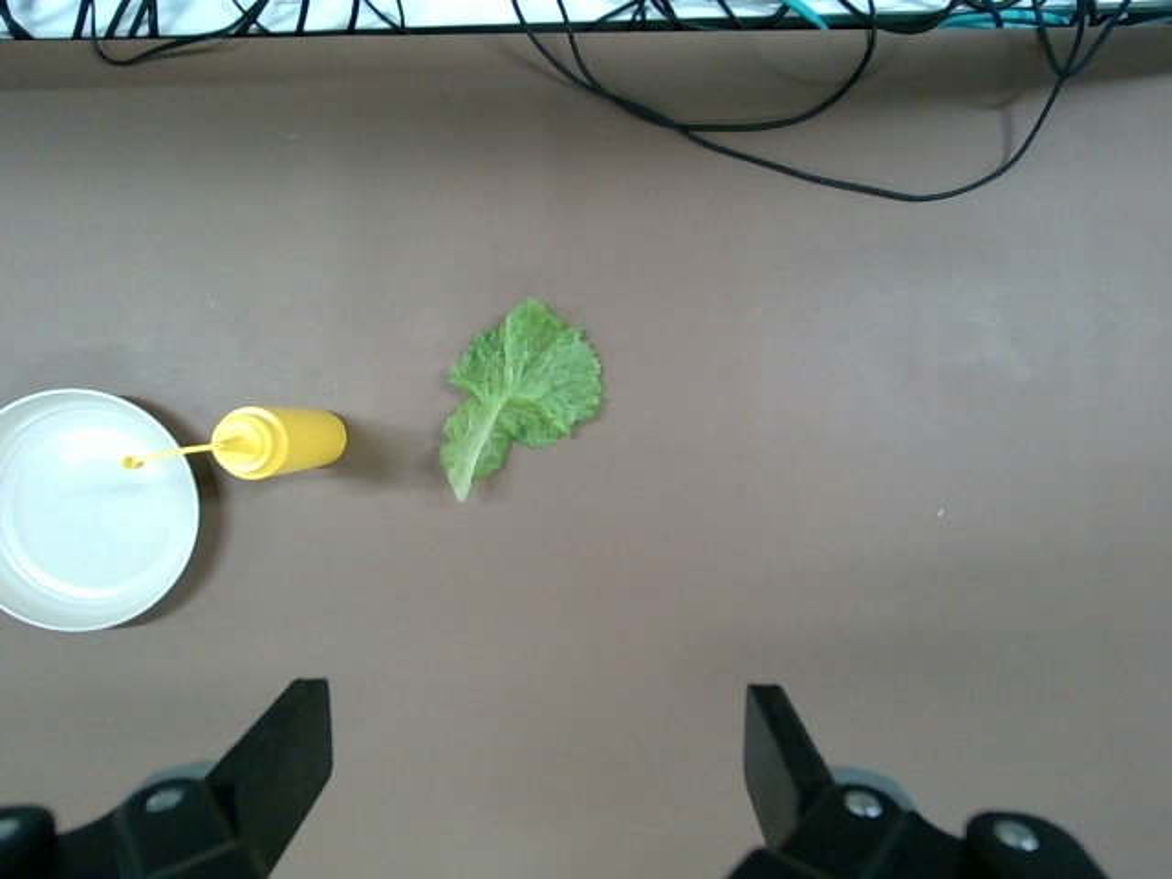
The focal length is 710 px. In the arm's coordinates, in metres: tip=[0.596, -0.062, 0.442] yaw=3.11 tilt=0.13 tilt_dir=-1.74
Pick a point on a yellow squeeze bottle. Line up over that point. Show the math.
Yellow squeeze bottle: at (284, 442)
Going straight down, the gripper lands at: (564, 518)
Error right in the picture ≈ -0.183 m
Error up in the picture ≈ 0.067 m
Picture right, in the arm's axes = (cos(yaw), sin(yaw)) = (cos(3.11), sin(3.11)) = (-1.000, 0.032)
Picture up, in the arm's axes = (-sin(yaw), cos(yaw)) = (-0.032, -1.000)
Move = error right × picture right + error up × picture up = -0.183 × (-1.000, 0.032) + 0.067 × (-0.032, -1.000) = (0.181, -0.073) m
New position = tip + move = (0.596, -0.062) + (0.181, -0.073) = (0.777, -0.135) m
Distance to move = √(0.181² + (-0.073)²) = 0.195 m
Already lined up (within 0.02 m)? 0.195 ≥ 0.02, so no
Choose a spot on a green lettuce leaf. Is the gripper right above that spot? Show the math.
Green lettuce leaf: at (522, 392)
Going straight down, the gripper lands at: (564, 518)
Error right in the picture ≈ -0.033 m
Error up in the picture ≈ 0.107 m
Picture right, in the arm's axes = (cos(yaw), sin(yaw)) = (cos(3.11), sin(3.11)) = (-1.000, 0.032)
Picture up, in the arm's axes = (-sin(yaw), cos(yaw)) = (-0.032, -1.000)
Move = error right × picture right + error up × picture up = -0.033 × (-1.000, 0.032) + 0.107 × (-0.032, -1.000) = (0.030, -0.108) m
New position = tip + move = (0.596, -0.062) + (0.030, -0.108) = (0.626, -0.170) m
Distance to move = √(0.030² + (-0.108)²) = 0.112 m
Lined up (within 0.02 m)? 0.112 ≥ 0.02, so no
